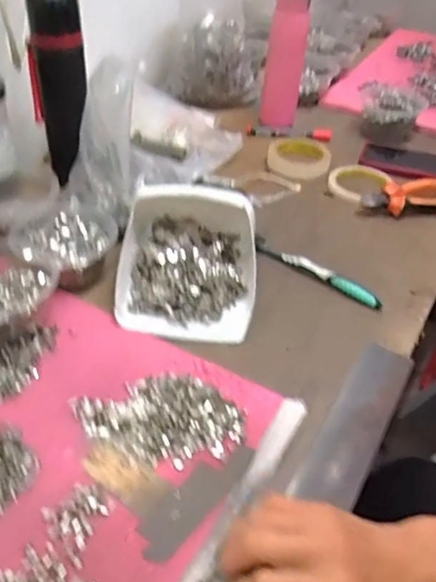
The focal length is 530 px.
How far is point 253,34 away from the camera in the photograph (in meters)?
1.197

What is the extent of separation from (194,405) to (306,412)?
0.102 metres

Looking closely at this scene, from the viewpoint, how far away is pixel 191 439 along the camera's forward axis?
44.7 centimetres

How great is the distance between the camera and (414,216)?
2.481 ft

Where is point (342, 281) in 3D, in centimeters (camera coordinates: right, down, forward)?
(14.4, -1.0, 62.6)

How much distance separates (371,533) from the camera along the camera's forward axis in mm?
349

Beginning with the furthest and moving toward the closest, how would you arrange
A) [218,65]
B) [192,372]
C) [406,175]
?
[218,65], [406,175], [192,372]

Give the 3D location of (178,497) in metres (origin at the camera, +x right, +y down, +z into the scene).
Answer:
(-0.032, 0.163, 0.414)

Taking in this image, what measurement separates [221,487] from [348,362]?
0.194 metres

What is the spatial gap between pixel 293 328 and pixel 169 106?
0.496 meters

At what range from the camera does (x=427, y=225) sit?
75.0 centimetres

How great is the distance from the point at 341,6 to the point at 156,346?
1.157 meters

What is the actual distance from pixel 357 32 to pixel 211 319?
3.323 ft

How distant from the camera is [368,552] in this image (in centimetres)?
32.6

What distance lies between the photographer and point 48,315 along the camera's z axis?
546 millimetres

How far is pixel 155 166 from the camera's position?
72.9cm

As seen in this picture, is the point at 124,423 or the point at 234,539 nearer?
the point at 234,539

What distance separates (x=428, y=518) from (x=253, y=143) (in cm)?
66.4

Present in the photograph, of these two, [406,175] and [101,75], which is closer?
[101,75]

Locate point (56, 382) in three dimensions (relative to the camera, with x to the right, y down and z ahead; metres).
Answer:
(-0.153, 0.087, 0.490)

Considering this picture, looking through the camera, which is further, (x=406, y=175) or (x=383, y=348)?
(x=406, y=175)

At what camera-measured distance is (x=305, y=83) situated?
1093 mm

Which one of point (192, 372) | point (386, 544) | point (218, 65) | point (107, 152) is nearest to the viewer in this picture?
point (386, 544)
